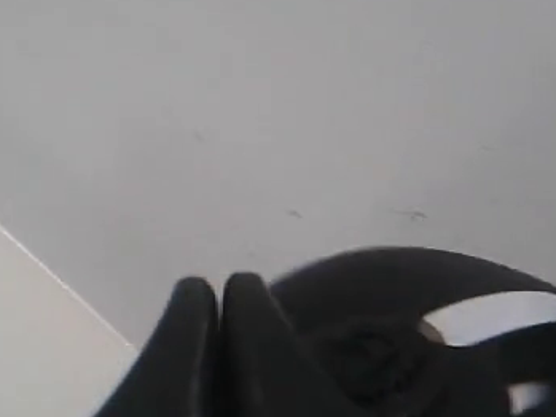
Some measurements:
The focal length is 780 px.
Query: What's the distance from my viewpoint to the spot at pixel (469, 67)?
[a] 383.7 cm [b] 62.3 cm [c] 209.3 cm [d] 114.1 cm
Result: [b] 62.3 cm
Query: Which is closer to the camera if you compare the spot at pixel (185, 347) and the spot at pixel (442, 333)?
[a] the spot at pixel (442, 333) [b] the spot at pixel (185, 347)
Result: [b] the spot at pixel (185, 347)
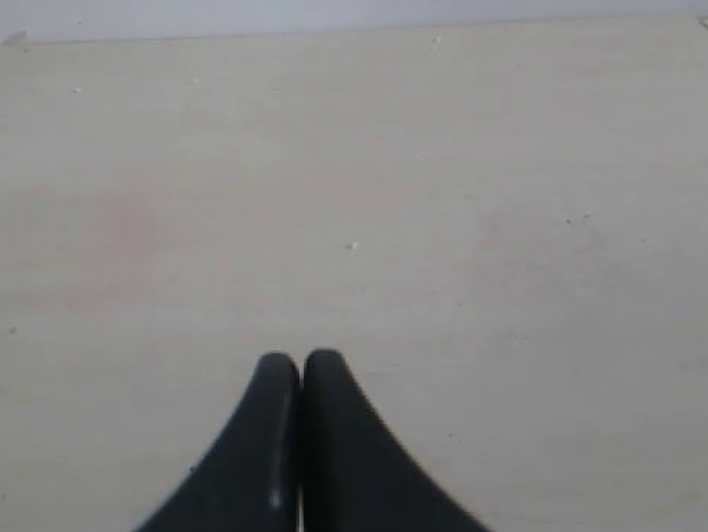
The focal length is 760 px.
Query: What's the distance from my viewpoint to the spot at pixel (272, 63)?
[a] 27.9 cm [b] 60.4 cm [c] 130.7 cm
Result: [b] 60.4 cm
